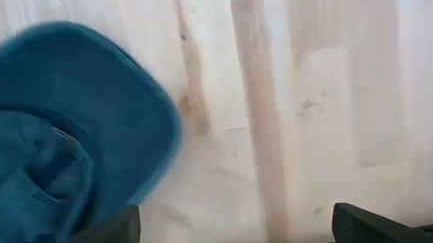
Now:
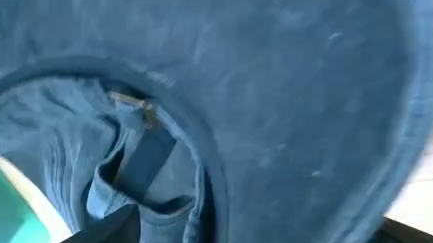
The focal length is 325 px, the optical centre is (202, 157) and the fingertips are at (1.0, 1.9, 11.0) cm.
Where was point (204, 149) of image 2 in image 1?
[96, 162]
